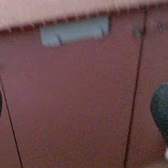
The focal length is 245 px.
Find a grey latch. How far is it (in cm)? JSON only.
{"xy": [75, 31], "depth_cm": 48.1}
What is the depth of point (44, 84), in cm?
54.5
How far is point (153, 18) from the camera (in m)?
0.525
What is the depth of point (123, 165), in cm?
85.5
